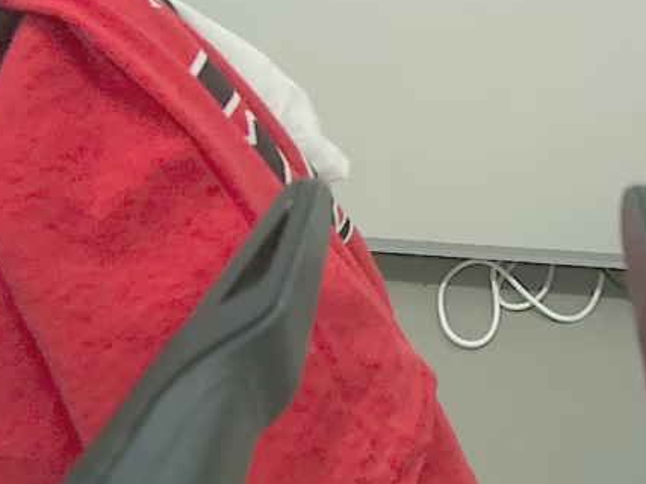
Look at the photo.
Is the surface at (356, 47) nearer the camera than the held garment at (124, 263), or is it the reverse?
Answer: held garment at (124, 263)
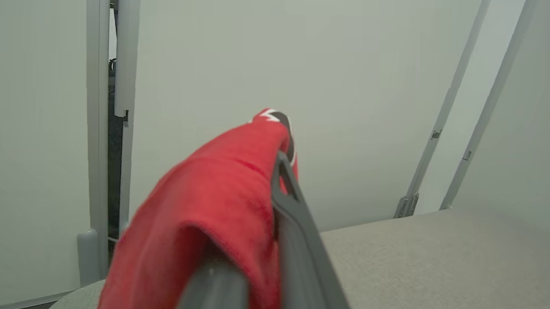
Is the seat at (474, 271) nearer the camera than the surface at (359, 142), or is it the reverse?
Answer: seat at (474, 271)
